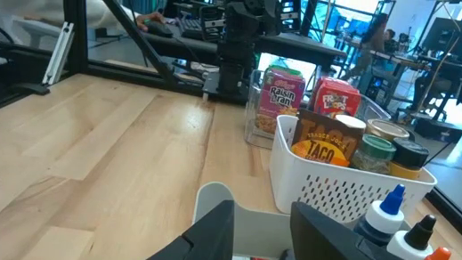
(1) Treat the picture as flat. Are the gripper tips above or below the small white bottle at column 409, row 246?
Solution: The gripper tips appear above the small white bottle at column 409, row 246 in the picture.
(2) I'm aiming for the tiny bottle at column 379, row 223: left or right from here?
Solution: Going by the photo, right.
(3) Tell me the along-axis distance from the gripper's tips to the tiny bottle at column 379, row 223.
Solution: It's 10.6 centimetres.
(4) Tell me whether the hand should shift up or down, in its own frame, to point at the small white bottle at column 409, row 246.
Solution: It's down.
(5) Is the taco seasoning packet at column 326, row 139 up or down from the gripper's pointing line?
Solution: Move the gripper down.
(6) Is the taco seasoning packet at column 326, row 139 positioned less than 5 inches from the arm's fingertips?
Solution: No
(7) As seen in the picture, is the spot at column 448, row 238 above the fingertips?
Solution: No.
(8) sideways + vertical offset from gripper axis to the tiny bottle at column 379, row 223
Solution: The gripper should go 10.2 centimetres to the right and 7.4 centimetres down.
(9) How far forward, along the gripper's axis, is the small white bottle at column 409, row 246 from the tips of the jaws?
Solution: The small white bottle at column 409, row 246: 7.6 centimetres.
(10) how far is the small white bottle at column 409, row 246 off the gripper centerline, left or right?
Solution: Roughly 11.0 centimetres to the right.
